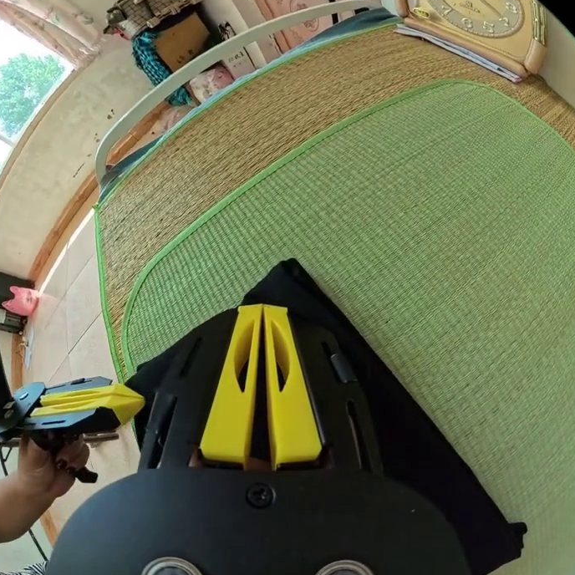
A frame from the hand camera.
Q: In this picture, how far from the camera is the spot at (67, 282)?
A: 152.3 centimetres
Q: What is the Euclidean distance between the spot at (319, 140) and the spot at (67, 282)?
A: 235.0 centimetres
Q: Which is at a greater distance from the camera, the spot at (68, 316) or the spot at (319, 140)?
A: the spot at (68, 316)
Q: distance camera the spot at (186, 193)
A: 34.2 centimetres
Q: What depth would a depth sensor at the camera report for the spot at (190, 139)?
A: 40.8 centimetres
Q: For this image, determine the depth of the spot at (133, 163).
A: 45.1 centimetres
